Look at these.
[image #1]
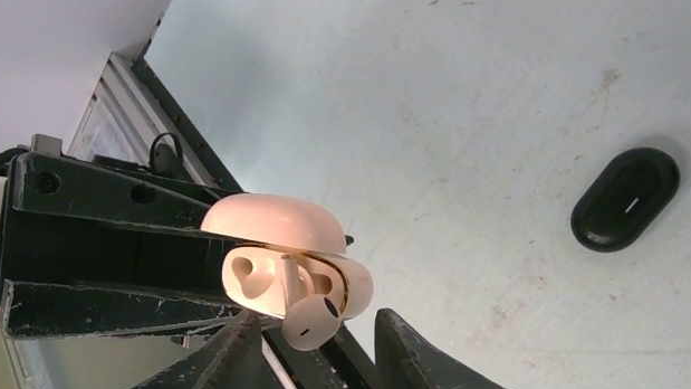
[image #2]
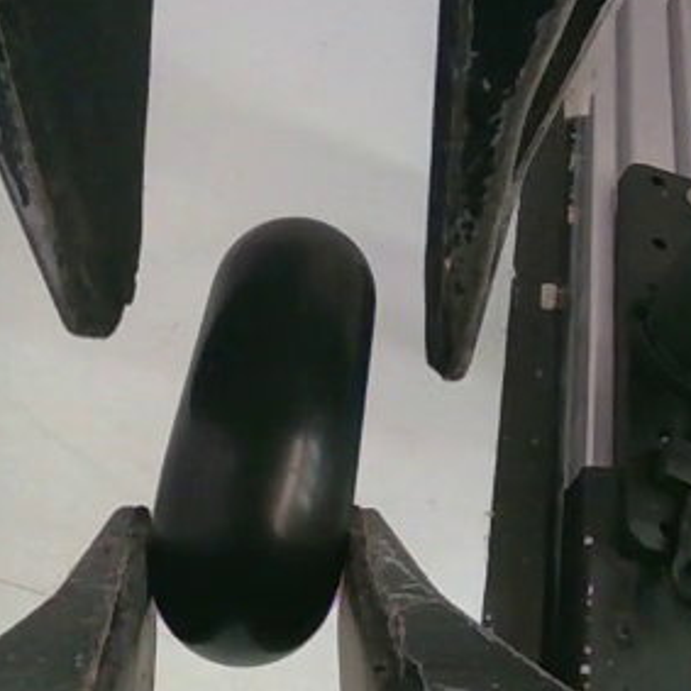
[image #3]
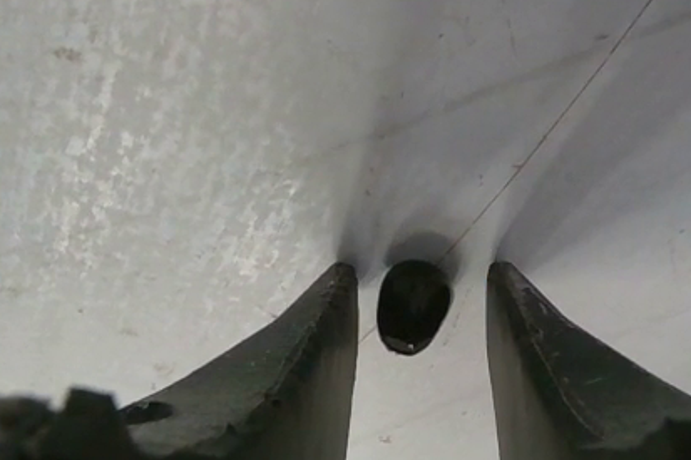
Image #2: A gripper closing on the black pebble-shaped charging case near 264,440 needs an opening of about 24 millimeters.
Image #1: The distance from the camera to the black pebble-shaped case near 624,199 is 278 millimeters.
